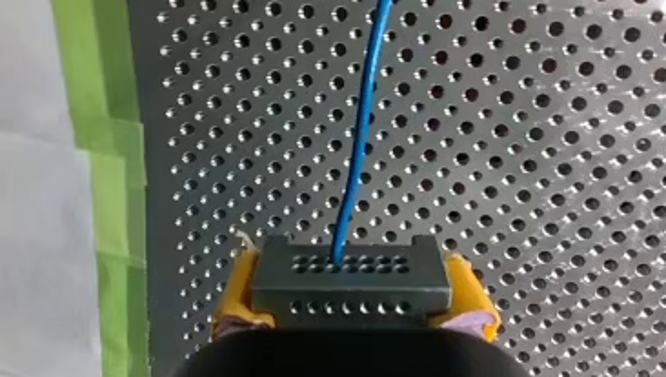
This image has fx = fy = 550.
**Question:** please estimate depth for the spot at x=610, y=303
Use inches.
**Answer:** ~14.1 in.

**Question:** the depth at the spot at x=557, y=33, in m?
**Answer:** ~0.305 m.

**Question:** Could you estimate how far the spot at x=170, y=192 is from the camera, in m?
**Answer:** ~0.388 m.

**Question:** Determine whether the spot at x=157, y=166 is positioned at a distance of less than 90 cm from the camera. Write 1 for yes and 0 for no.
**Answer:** 1

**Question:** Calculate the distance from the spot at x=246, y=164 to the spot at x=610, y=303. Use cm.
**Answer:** ~25.8 cm.

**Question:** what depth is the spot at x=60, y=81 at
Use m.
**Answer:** ~0.372 m.

